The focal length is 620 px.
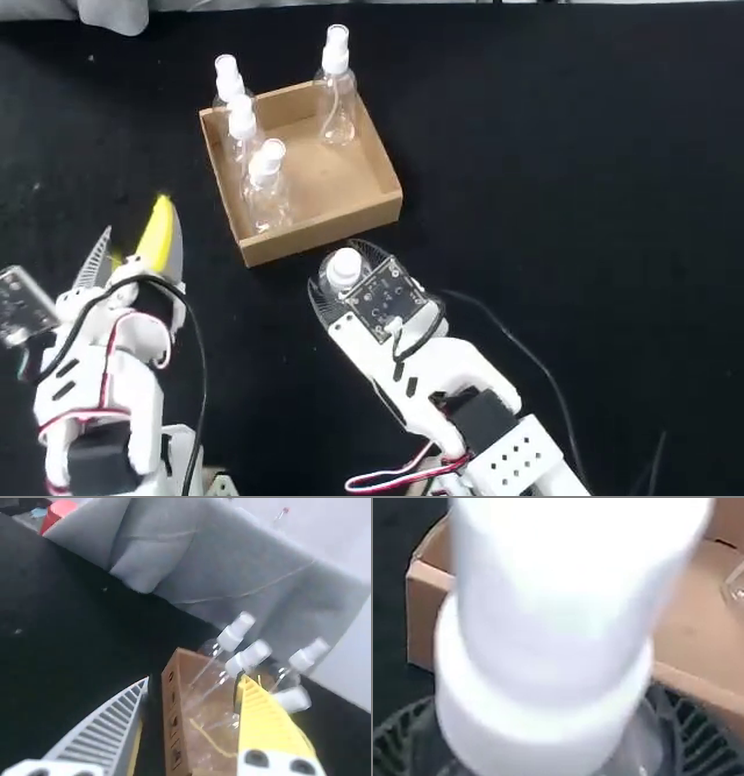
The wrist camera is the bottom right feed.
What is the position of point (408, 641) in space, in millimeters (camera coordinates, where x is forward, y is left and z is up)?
(234, 57, -2)

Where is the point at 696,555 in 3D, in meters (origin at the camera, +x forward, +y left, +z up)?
(0.314, -0.069, 0.041)

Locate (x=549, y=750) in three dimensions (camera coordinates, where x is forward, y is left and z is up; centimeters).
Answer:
(8.9, 0.1, -1.6)

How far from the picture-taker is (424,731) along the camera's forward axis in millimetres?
110

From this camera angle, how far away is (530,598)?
0.07m

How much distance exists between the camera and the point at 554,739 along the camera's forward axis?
0.09m

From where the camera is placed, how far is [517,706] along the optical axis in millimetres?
87

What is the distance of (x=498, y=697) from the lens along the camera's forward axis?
87mm

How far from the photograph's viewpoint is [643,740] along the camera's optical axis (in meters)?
0.10

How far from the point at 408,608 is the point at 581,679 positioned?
0.483 feet

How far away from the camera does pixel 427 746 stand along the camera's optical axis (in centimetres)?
10.7

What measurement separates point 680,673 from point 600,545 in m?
0.14

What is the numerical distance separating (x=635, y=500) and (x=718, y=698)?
13.8 cm

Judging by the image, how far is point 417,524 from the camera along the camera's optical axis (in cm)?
29.4

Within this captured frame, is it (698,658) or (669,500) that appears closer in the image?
(669,500)

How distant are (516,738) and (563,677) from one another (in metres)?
0.01

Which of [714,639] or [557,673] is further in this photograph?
[714,639]

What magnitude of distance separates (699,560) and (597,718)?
0.24m

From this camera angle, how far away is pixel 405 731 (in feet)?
0.36
